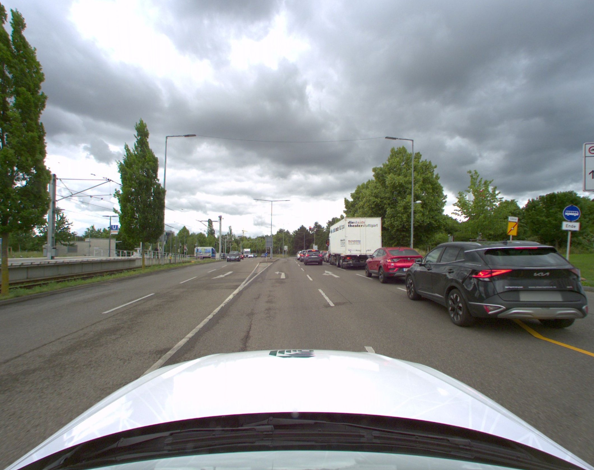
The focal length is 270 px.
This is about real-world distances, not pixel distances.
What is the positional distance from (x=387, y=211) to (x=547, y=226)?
33.5 metres

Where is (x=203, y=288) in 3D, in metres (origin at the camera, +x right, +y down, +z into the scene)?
(-3.73, 2.09, 10.66)

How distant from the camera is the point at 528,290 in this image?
455cm

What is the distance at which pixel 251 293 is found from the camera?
30.4 ft

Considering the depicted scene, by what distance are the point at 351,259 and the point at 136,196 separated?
51.5 ft

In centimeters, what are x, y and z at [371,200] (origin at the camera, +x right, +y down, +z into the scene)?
(754, -340, 2805)

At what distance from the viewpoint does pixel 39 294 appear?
8.76 metres

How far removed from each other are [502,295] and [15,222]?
13.7 metres

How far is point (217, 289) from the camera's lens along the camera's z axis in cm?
1034

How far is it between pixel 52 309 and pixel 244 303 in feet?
16.7

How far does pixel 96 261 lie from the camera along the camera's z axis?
21.6 metres

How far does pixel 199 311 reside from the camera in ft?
21.9

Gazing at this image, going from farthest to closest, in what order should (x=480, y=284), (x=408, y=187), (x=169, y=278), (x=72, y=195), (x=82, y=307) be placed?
(x=408, y=187), (x=72, y=195), (x=169, y=278), (x=82, y=307), (x=480, y=284)

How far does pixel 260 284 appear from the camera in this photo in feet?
38.6

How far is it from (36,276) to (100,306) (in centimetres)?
1441

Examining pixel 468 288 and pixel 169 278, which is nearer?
pixel 468 288

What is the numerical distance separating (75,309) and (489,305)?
373 inches

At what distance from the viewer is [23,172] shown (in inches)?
348

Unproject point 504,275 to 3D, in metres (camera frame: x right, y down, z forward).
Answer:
(3.44, 0.68, 4.63)

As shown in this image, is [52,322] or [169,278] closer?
[52,322]

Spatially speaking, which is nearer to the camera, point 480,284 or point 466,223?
point 480,284

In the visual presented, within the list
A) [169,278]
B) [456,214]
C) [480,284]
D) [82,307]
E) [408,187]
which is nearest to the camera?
[480,284]

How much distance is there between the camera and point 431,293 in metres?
6.47
